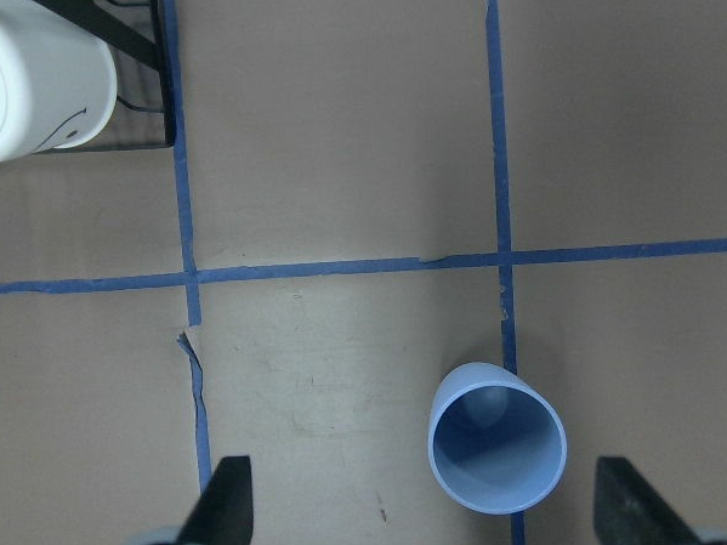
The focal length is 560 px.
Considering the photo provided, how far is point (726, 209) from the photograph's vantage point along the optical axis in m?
0.407

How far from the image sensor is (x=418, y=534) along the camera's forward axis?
439 millimetres

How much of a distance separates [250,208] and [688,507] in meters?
0.404

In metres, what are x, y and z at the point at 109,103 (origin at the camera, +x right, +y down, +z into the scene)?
(-0.160, -0.106, 0.357)

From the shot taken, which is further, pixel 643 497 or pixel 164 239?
pixel 164 239

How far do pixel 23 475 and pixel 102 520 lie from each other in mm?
73

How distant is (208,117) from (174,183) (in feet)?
0.188

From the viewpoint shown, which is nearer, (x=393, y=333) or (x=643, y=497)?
(x=643, y=497)

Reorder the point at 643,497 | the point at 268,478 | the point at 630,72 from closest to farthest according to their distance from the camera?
the point at 643,497, the point at 630,72, the point at 268,478

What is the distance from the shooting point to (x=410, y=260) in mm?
426

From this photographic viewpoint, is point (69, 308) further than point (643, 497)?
Yes

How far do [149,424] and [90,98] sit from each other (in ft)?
0.818

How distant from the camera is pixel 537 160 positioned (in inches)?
16.31

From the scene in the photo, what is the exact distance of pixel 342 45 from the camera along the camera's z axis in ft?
1.374

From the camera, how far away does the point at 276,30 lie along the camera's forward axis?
42.2cm

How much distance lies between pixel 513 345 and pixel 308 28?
28.3cm

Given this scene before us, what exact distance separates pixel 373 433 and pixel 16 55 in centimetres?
33.2

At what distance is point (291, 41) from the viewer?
42.1cm

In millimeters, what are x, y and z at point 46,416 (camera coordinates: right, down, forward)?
(-252, 115, 453)

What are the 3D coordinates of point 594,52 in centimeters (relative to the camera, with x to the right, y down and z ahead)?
(16.9, -16.1, 40.7)

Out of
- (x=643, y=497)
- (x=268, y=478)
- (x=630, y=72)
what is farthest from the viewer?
(x=268, y=478)

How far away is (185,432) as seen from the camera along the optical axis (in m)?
0.446

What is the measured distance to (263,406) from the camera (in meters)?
0.440
